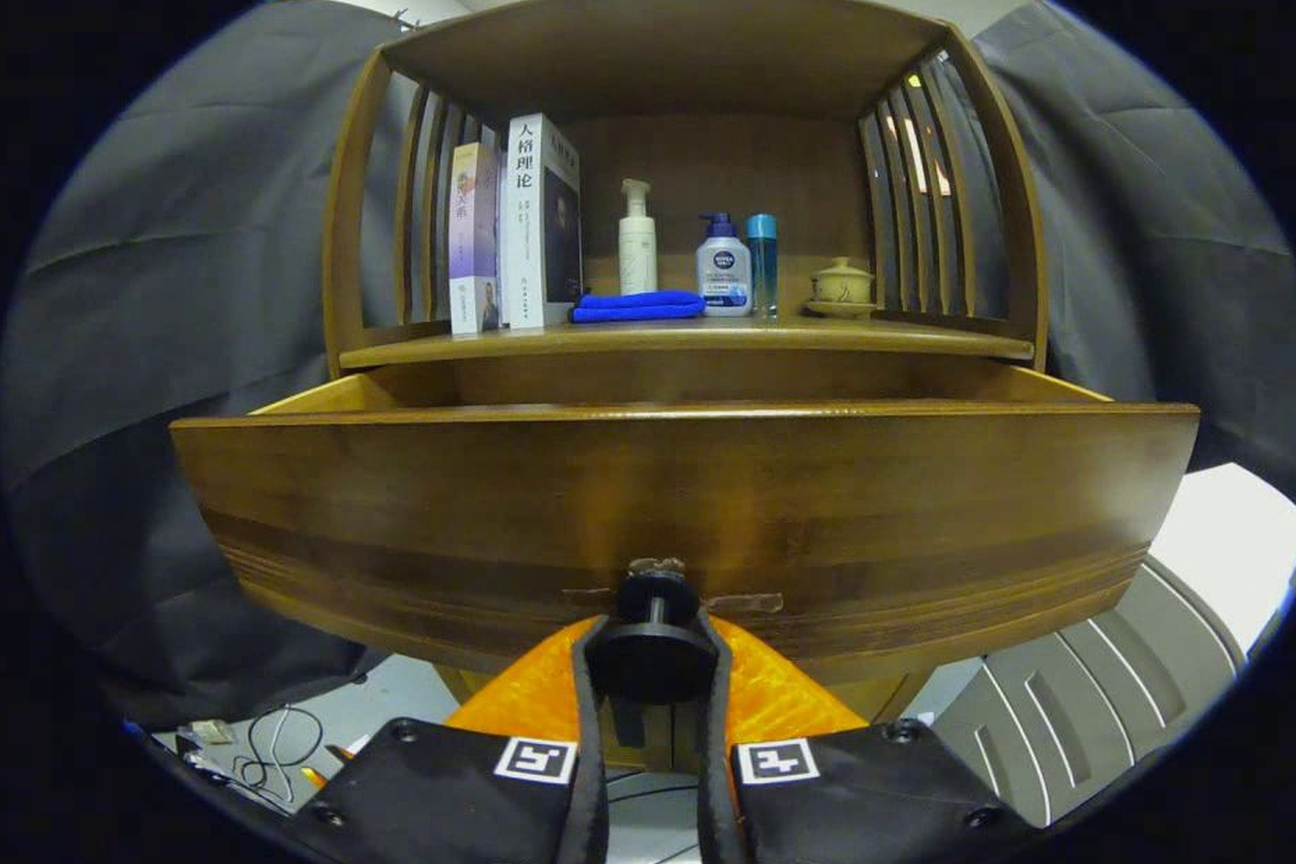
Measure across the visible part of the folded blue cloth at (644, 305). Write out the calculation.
Physical span ≈ 13.2 cm
Opposite edges: (571, 309), (705, 303)
Span in the image = √((705 - 571)² + (309 - 303)²) = 134 px
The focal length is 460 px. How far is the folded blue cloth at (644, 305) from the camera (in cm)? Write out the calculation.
Depth = focal length × physical span / span in the image = 460 × 13.2 / 134 = 45.3 cm
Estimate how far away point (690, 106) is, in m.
0.467
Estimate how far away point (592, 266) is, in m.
0.562
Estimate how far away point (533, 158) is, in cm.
33.8
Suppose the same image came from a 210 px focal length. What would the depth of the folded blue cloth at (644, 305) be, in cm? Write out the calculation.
Depth = focal length × physical span / span in the image = 210 × 13.2 / 134 = 20.7 cm
